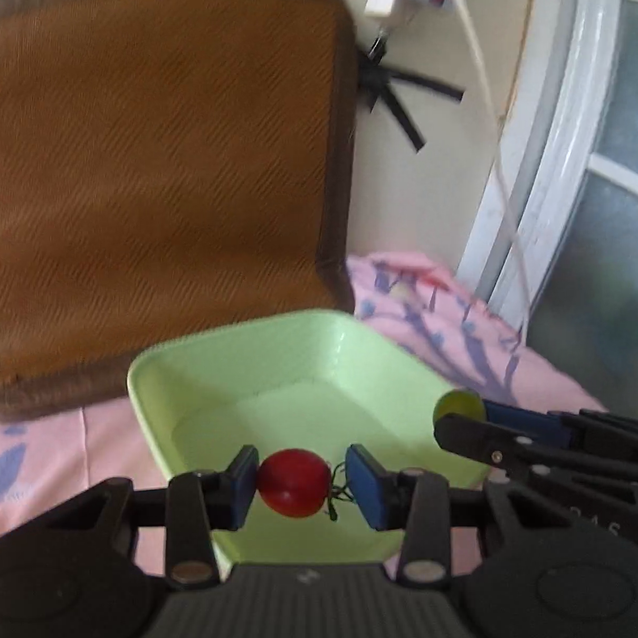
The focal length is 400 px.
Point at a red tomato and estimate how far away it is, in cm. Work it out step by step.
Pixel: (293, 479)
Opposite edges: (287, 516), (299, 448)
Size in pixels = √((299 - 287)² + (516 - 448)²) = 69 px
Actual size ≈ 2.5 cm
Depth = focal length · actual size / size in pixels = 400 · 2.5 / 69 = 14.5 cm
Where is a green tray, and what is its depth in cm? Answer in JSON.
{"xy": [314, 379], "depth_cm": 30.0}
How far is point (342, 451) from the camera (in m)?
0.252
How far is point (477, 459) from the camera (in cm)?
15.7
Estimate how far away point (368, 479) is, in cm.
11.6
